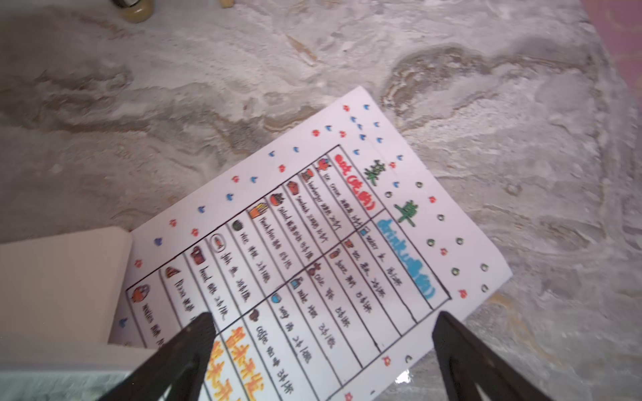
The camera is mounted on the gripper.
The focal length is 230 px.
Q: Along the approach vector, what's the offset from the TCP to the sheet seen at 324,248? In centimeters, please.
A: 9.3 cm.
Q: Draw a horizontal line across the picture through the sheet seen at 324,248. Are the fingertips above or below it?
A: Below.
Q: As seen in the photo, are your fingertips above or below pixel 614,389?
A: Above.
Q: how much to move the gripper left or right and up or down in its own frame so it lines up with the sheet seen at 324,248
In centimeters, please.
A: 0.1 cm right, then 3.6 cm down.
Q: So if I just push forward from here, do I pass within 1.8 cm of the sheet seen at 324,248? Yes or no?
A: No.
